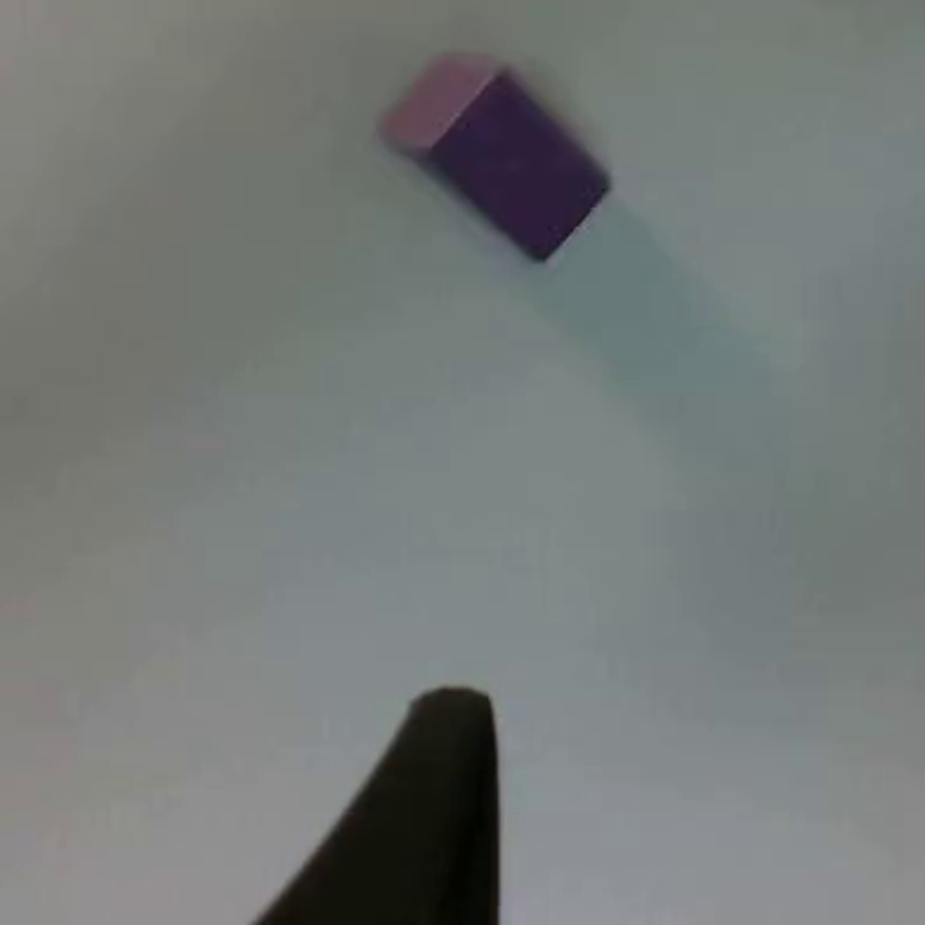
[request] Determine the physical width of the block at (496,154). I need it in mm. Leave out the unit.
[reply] 33
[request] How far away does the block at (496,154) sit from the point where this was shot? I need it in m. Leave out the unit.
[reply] 0.359
